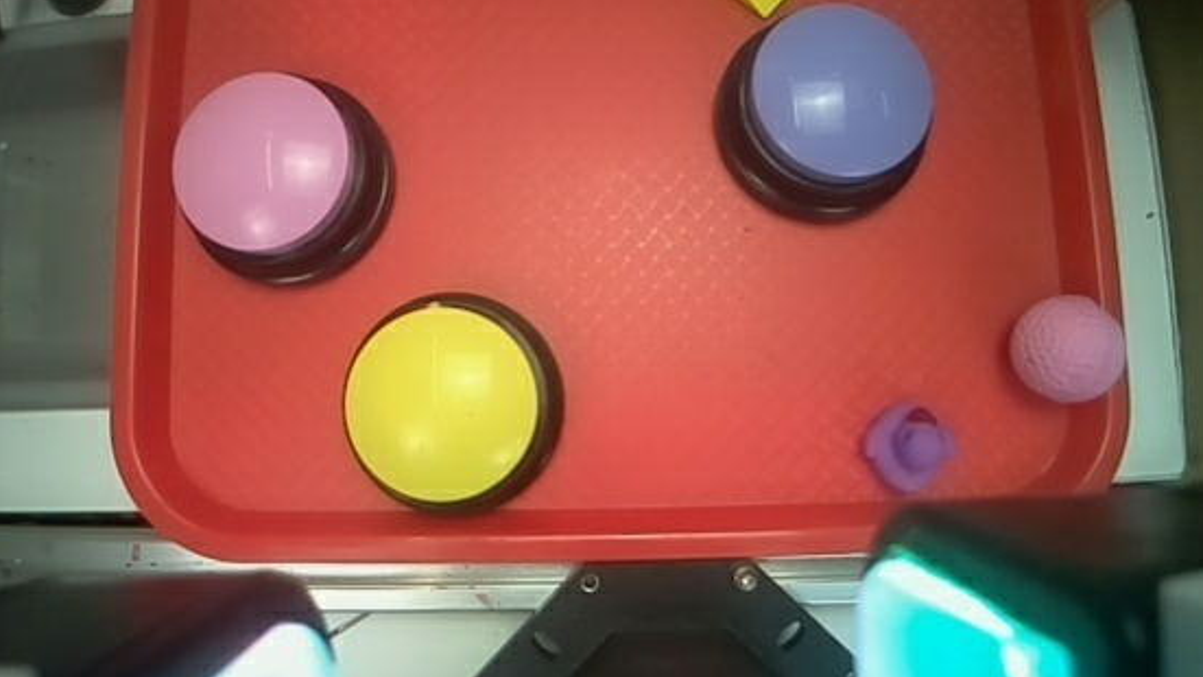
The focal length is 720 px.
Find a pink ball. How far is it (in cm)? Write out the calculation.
Location: (1068, 350)
Opposite edges: (1009, 349), (1125, 349)
Size in the image = 1125 - 1009 = 116 px
Physical size ≈ 4.1 cm
Distance = focal length × physical size / size in the image = 720 × 4.1 / 116 = 25.4 cm
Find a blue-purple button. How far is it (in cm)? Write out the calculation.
Location: (826, 99)
Opposite edges: (743, 98), (933, 98)
Size in the image = 933 - 743 = 190 px
Physical size ≈ 7.3 cm
Distance = focal length × physical size / size in the image = 720 × 7.3 / 190 = 27.7 cm
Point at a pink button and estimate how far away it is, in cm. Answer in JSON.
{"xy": [269, 164], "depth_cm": 26.8}
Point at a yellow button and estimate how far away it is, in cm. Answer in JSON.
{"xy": [446, 400], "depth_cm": 25.6}
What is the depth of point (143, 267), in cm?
28.7
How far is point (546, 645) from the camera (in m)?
0.268
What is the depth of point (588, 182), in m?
0.301
